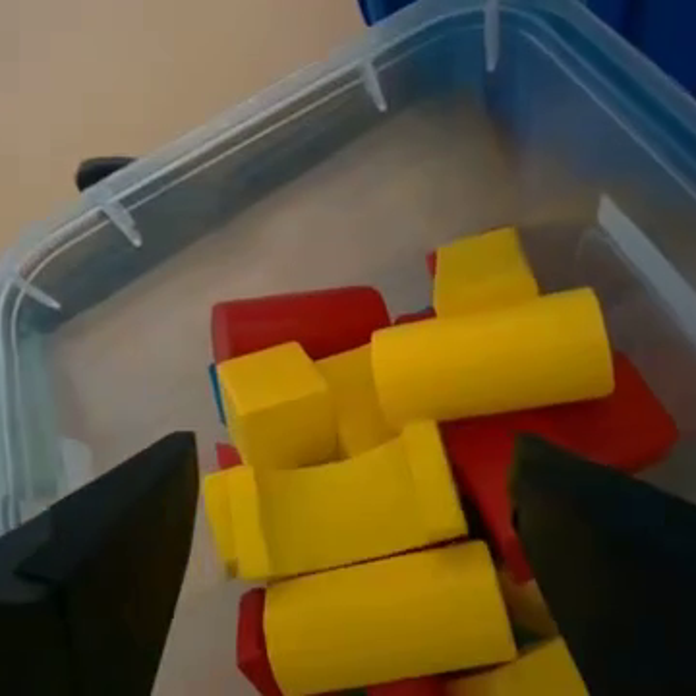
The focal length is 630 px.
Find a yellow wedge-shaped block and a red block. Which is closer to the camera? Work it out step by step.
Yellow wedge-shaped block: pixel (484, 277), depth ≈ 18.9 cm
Red block: pixel (329, 318), depth ≈ 21.2 cm
Compare the depths: 18.9 < 21.2
Answer: yellow wedge-shaped block
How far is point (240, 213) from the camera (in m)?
0.20
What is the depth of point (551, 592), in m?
0.09
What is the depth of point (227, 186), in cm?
19.3
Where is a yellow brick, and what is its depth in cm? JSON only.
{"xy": [364, 432], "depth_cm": 18.6}
